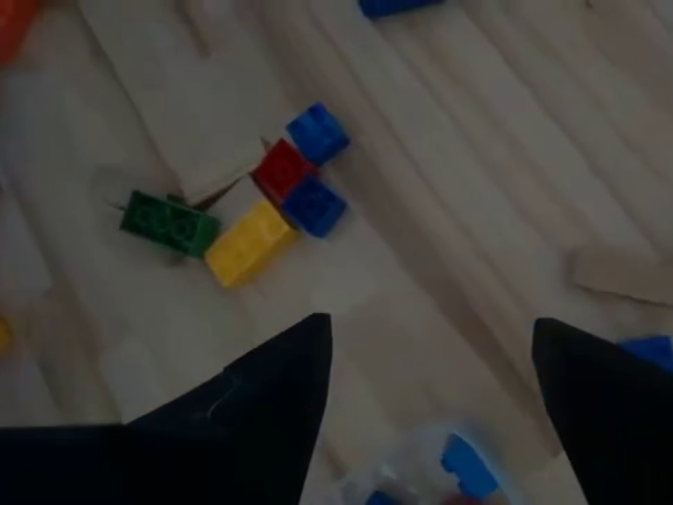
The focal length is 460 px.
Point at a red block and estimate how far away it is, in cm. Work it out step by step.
Pixel: (283, 169)
Edge pixels: (264, 191), (301, 154)
Size in pixels = sqrt((301 - 264)**2 + (191 - 154)**2) = 52 px
True size ~ 3.7 cm
Depth = focal length * true size / size in pixels = 460 * 3.7 / 52 = 32.7 cm
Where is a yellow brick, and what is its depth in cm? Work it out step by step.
Pixel: (258, 237)
Edge pixels: (216, 276), (281, 217)
Size in pixels = sqrt((281 - 216)**2 + (276 - 217)**2) = 88 px
True size ~ 6.3 cm
Depth = focal length * true size / size in pixels = 460 * 6.3 / 88 = 32.9 cm
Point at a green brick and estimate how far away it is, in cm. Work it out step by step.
Pixel: (168, 223)
Edge pixels: (126, 207), (214, 241)
Size in pixels = sqrt((214 - 126)**2 + (241 - 207)**2) = 94 px
True size ~ 6.9 cm
Depth = focal length * true size / size in pixels = 460 * 6.9 / 94 = 33.8 cm
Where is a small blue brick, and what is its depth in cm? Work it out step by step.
Pixel: (317, 133)
Edge pixels: (302, 113), (334, 156)
Size in pixels = sqrt((334 - 302)**2 + (156 - 113)**2) = 54 px
True size ~ 3.8 cm
Depth = focal length * true size / size in pixels = 460 * 3.8 / 54 = 32.4 cm
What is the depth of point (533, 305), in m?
0.30
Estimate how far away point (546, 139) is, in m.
0.31
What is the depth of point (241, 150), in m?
0.34
